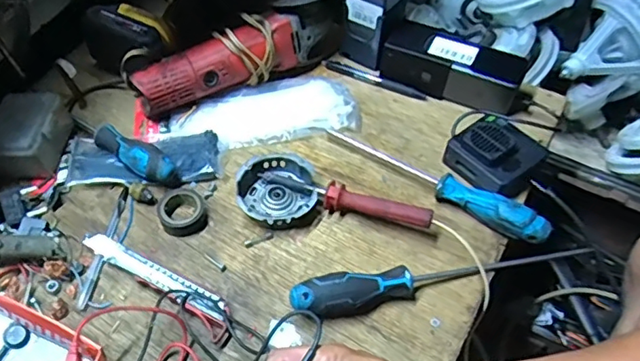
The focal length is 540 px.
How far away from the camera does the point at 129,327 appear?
1.627 feet

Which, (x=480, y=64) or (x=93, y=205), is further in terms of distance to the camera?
(x=480, y=64)

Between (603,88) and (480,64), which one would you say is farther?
(603,88)

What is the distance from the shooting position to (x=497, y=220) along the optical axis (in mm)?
559

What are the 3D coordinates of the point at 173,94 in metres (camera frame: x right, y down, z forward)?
(-0.173, -0.101, 0.628)

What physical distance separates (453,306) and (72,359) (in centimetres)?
34.0

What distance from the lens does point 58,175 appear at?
58.8cm

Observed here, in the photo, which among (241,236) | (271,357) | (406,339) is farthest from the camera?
(241,236)

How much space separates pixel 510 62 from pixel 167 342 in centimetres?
49.1

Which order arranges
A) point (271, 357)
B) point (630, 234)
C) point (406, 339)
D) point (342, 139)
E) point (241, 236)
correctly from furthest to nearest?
point (630, 234) > point (342, 139) > point (241, 236) > point (406, 339) > point (271, 357)

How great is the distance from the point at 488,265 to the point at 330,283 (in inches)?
6.57

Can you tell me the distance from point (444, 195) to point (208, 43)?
0.32 m

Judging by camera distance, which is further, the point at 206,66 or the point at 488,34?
the point at 488,34

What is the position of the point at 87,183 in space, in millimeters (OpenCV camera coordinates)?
(-263, 3, 586)

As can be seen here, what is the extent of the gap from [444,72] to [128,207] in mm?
390

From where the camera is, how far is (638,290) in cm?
48.5

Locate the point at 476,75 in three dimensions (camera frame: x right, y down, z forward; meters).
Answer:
(0.172, -0.116, 0.639)

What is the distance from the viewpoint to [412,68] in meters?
0.67

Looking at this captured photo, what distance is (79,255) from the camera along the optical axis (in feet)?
1.75

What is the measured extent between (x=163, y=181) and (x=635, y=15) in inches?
25.23

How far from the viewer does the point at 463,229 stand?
1.888 ft

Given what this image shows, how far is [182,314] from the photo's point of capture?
1.630 ft

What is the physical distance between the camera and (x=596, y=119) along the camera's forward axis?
0.84 meters
